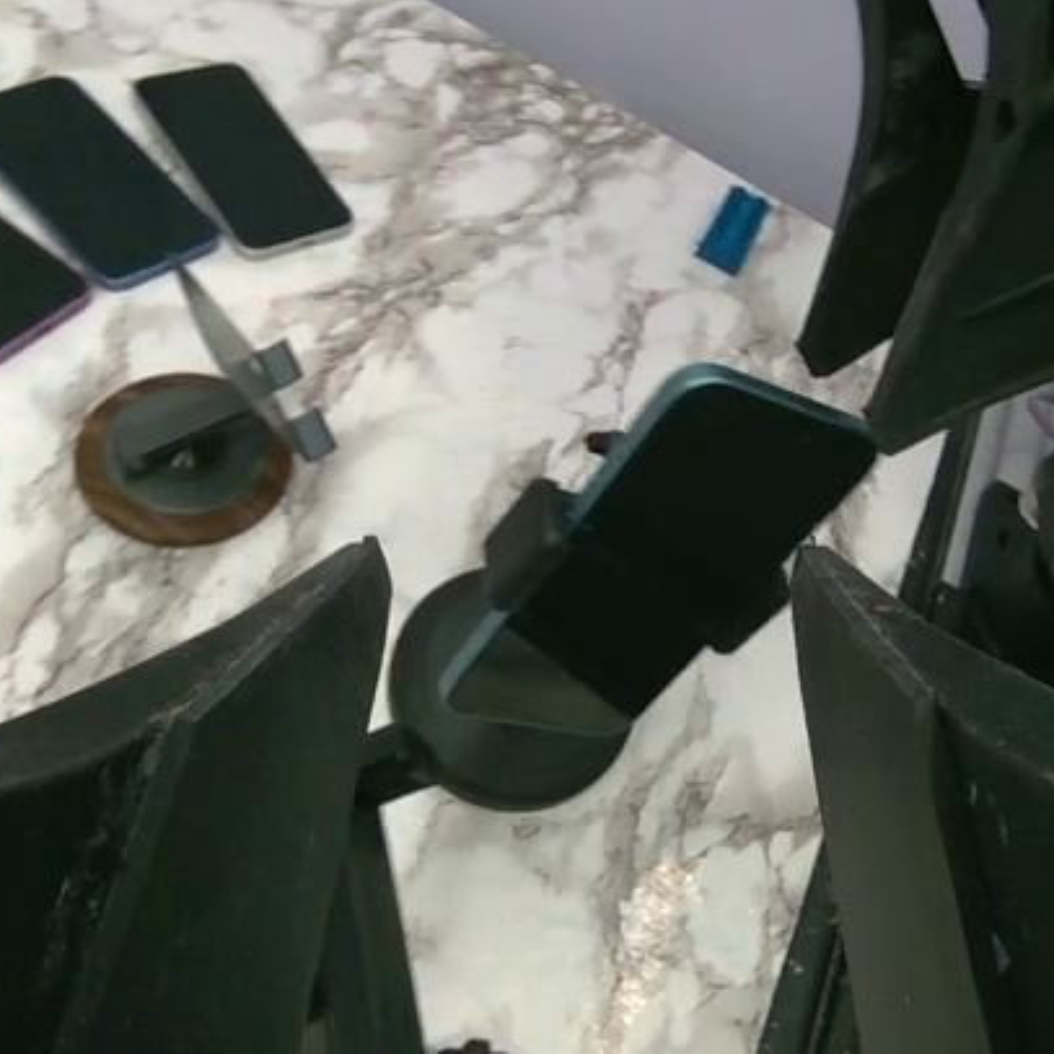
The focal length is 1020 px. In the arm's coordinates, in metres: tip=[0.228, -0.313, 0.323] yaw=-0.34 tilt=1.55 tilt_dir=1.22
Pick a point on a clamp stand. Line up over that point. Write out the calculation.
Clamp stand: at (185, 457)
Spot straight below the gripper: (374, 982)
Error right in the picture ~ -0.118 m
Error up in the picture ~ 0.204 m
Picture right, in the arm's axes = (cos(yaw), sin(yaw)) = (cos(-0.34), sin(-0.34)) = (0.943, -0.333)
Picture up, in the arm's axes = (-sin(yaw), cos(yaw)) = (0.333, 0.943)
Move = error right * picture right + error up * picture up = -0.118 * (0.943, -0.333) + 0.204 * (0.333, 0.943) = (-0.043, 0.232) m
New position = tip + move = (0.228, -0.313) + (-0.043, 0.232) = (0.185, -0.081) m
Length of the move = sqrt((-0.043)**2 + 0.232**2) = 0.236 m
Lined up before moving (within 0.02 m)? 0.236 >= 0.02, so no
